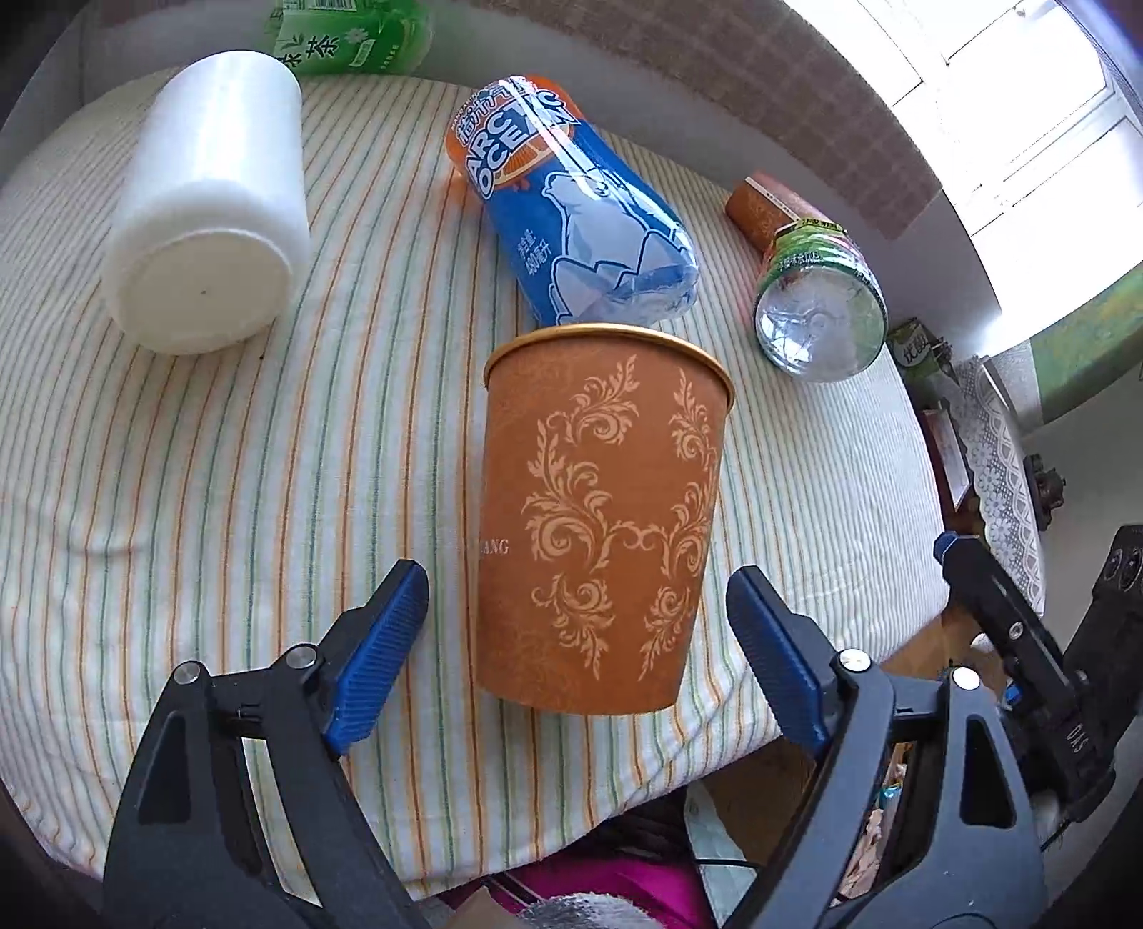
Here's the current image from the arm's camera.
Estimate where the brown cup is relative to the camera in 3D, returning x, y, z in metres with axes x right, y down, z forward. [0.006, -0.007, 0.087]
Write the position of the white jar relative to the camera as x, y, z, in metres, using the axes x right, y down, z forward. [-0.082, -0.058, 0.075]
